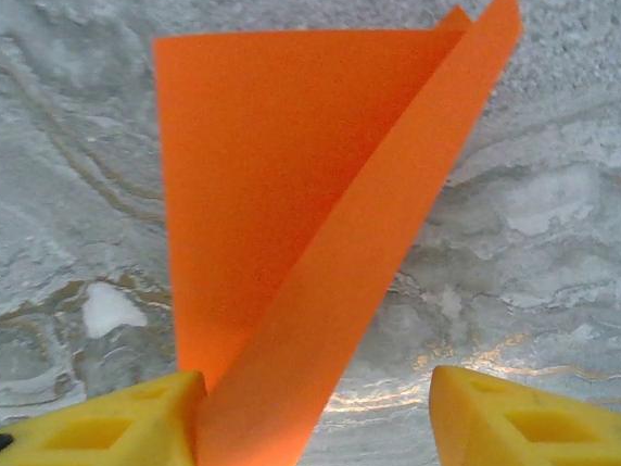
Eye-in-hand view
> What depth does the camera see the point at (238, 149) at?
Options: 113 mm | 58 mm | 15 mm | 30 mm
113 mm
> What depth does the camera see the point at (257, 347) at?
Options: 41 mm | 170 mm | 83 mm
83 mm
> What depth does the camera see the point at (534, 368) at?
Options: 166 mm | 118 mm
118 mm
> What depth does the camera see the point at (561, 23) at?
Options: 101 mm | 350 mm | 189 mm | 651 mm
101 mm
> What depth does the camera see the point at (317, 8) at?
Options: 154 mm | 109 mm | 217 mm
109 mm
